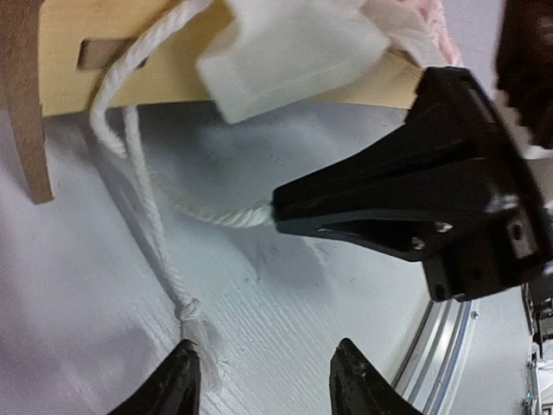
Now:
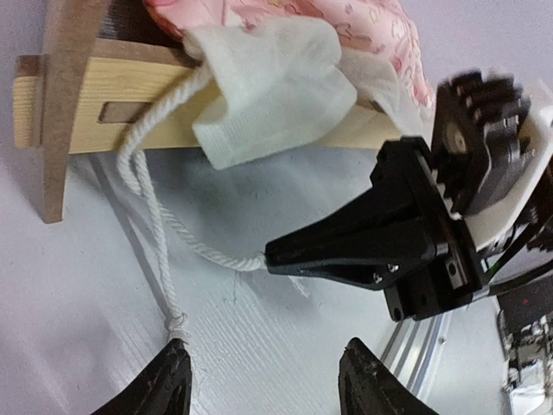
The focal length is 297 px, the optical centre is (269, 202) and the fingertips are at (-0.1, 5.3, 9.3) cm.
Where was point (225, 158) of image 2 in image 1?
[239, 107]
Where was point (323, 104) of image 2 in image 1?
[354, 41]
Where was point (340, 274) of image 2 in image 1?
[370, 237]
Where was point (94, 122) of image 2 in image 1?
[72, 70]
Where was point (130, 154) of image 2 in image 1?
[108, 106]
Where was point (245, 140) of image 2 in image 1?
[263, 82]
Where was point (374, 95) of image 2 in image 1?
[403, 44]
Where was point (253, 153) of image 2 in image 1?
[274, 101]
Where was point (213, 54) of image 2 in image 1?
out of view
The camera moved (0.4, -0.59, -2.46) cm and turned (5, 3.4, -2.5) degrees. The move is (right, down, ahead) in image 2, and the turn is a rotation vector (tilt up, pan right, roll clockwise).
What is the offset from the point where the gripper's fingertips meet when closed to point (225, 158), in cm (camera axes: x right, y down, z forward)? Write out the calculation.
In image 1: (239, 107)
Lens distortion: too large to triangulate
Depth ≈ 12.5 cm
Right of the camera = (x − centre x) × depth / focal length = (225 − 269) × 12.5 / 297 = -1.9 cm
Down from the camera = (y − centre y) × depth / focal length = (158 − 202) × 12.5 / 297 = -1.9 cm
From the fingertips = (right, down, depth) − fingertips = (-1.9, -1.9, 12.5) − (-0.1, 5.3, 9.3) = (-1.8, -7.2, 3.2) cm
Between the fingers? no
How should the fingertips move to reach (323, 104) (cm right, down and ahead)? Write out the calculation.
In image 1: (354, 41)
Lens distortion: too large to triangulate
Depth ≈ 12.9 cm
Right of the camera ≈ 2.5 cm
Down from the camera ≈ -4.5 cm
From the fingertips = (right, down, depth) − fingertips = (2.5, -4.5, 12.9) − (-0.1, 5.3, 9.3) = (2.6, -9.8, 3.6) cm
Between the fingers? no
